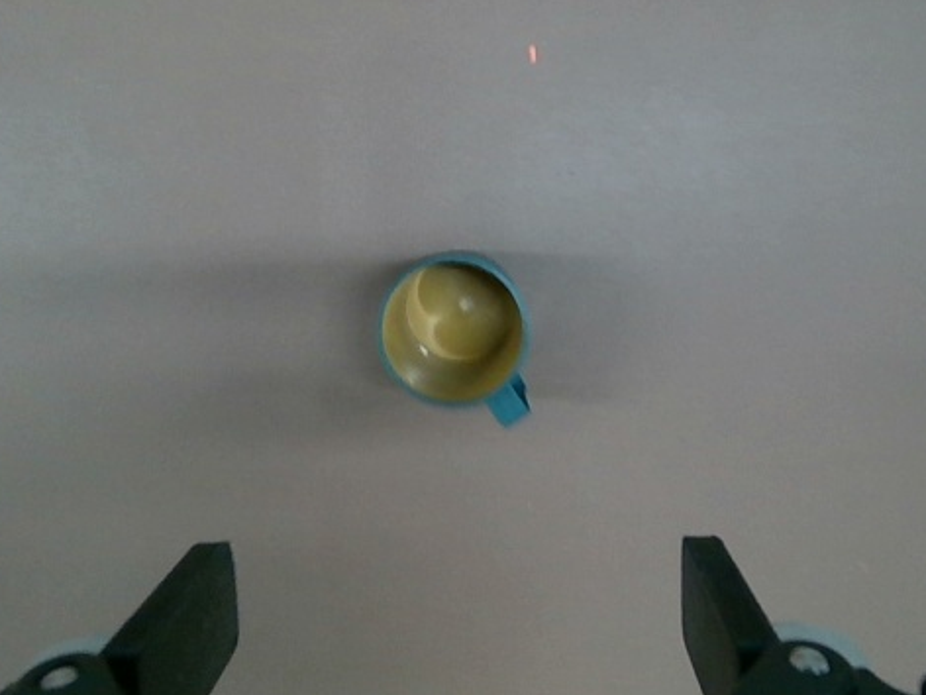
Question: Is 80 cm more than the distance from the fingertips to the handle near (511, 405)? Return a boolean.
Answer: True

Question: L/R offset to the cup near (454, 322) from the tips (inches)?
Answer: About 0.9 in left.

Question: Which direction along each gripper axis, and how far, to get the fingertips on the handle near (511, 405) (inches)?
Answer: It's 0.6 in right, 2.4 in down and 12.6 in forward.

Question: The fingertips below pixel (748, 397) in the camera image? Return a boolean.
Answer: True.

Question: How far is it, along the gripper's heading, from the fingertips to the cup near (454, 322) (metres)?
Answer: The cup near (454, 322): 0.337 m.

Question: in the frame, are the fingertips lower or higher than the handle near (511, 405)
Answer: The fingertips are lower in the frame.

